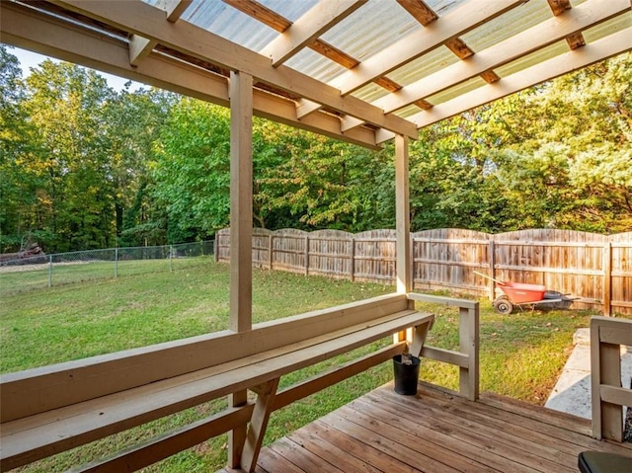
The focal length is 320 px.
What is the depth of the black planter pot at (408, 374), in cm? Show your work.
Edge pixels: (406, 353), (406, 395)
Actual size ≈ 31.8 cm
Size in pixels = 395 - 353 = 42 px
Distance from the camera = focal length · actual size / size in pixels = 320 · 31.8 / 42 = 242.3 cm
